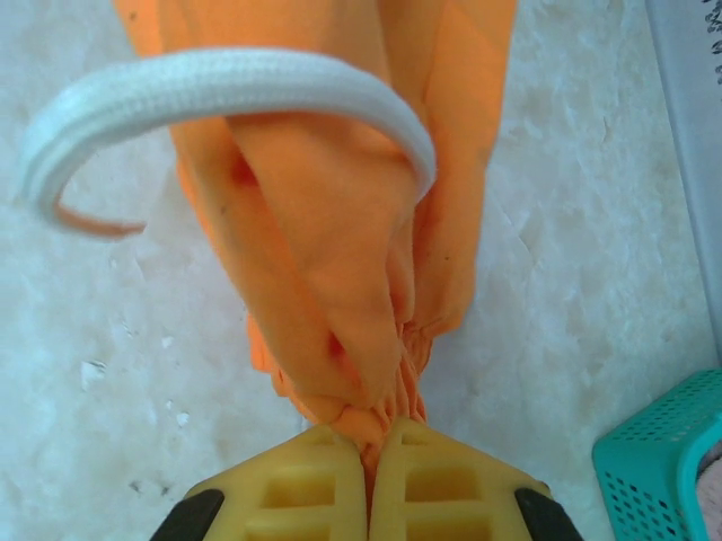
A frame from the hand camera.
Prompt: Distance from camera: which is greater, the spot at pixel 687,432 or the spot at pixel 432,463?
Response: The farther one is the spot at pixel 687,432.

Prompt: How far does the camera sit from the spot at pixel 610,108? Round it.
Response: The camera is 46 centimetres from the spot at pixel 610,108.

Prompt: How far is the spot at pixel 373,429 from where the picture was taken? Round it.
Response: That's 8 centimetres.

